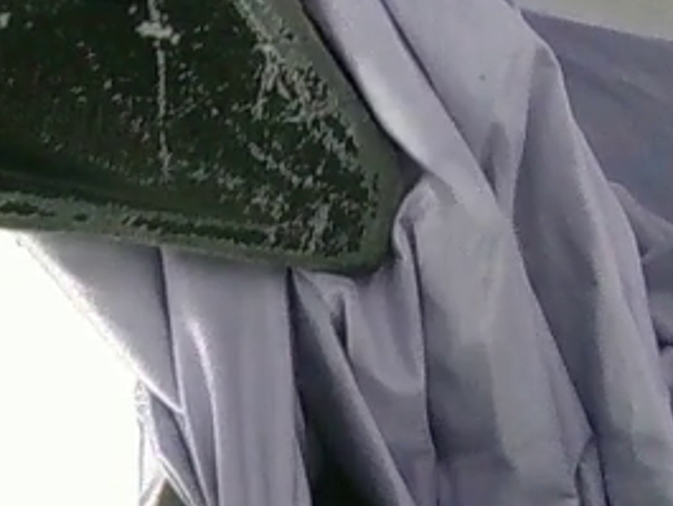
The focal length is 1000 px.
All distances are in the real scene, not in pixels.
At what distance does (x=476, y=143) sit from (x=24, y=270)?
0.11 m

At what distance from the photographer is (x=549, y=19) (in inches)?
5.97

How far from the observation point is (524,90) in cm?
13.1

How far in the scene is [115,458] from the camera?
0.657 feet

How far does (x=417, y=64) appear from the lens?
0.13 m

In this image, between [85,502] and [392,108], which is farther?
[85,502]

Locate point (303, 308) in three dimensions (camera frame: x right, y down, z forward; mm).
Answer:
(-4, 6, 111)

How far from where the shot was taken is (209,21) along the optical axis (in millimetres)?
113

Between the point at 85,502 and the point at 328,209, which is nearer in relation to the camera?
the point at 328,209

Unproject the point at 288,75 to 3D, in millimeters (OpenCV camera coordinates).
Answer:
(-5, -20, 113)

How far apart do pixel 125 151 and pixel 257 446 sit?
0.04 metres

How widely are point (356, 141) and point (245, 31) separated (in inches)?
0.68

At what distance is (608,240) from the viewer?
0.13m

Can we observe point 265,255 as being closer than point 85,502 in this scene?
Yes

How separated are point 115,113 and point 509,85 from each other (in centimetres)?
5.1

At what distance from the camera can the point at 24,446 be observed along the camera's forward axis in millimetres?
211

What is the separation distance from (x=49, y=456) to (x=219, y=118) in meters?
0.12

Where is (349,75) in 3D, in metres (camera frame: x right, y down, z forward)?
(0.002, -0.022, 0.124)

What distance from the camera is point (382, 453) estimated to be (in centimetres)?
10.8

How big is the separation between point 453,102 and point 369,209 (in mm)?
23

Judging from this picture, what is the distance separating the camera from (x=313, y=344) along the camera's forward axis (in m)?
0.11
